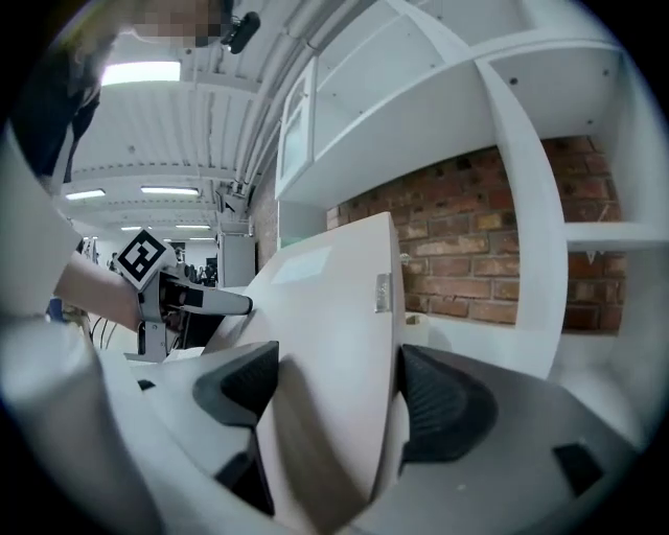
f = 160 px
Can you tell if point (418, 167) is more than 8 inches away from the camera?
Yes.

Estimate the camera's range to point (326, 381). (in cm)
Roughly 7.0 centimetres.

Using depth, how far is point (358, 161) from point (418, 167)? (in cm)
Roughly 18.1 centimetres.

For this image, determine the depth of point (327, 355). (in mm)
Roughly 80 millimetres.

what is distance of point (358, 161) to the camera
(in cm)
Roughly 37.4 centimetres.

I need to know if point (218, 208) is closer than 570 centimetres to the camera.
Yes.

